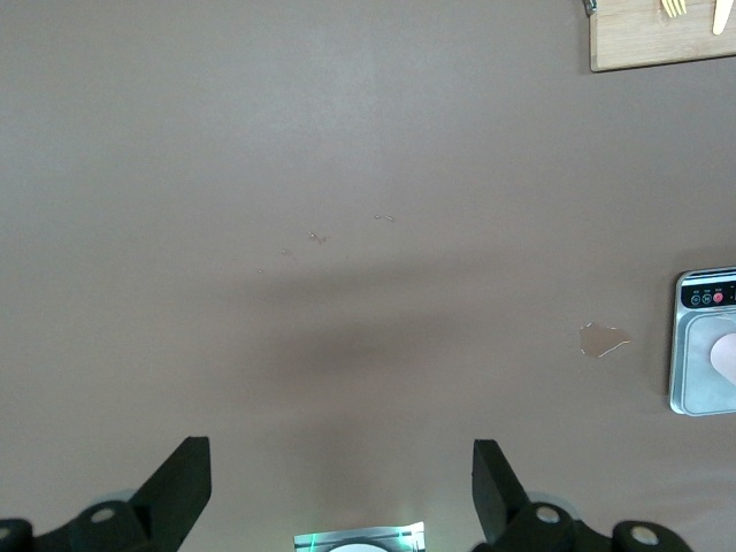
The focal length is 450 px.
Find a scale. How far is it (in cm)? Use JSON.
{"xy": [704, 332], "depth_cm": 56.4}
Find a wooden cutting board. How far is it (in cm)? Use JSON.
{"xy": [633, 31], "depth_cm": 49.6}
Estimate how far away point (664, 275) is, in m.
0.577
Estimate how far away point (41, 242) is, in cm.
54.3
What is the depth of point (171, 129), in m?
0.516
